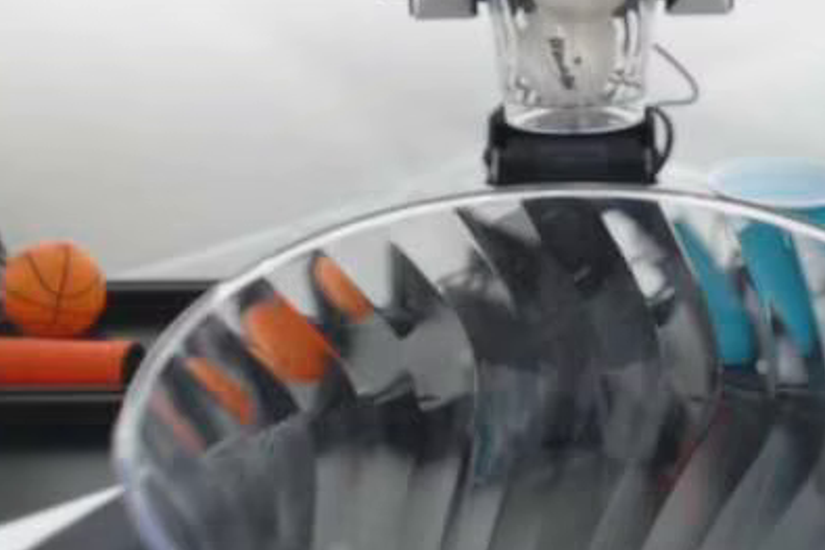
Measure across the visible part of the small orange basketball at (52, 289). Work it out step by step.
Actual span ≈ 6.4 cm
Edge pixels: (3, 289), (105, 289)
Apparent span = 105 − 3 = 102 px
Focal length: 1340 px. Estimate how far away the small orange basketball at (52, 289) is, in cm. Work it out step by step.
Depth = focal length × actual span ÷ apparent span = 1340 × 6.4 ÷ 102 = 84.1 cm
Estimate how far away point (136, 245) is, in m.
1.01
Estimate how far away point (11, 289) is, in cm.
88.0
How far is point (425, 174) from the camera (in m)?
1.09
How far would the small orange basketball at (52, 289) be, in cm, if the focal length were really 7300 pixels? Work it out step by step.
Depth = focal length × actual span ÷ apparent span = 7300 × 6.4 ÷ 102 = 458.0 cm
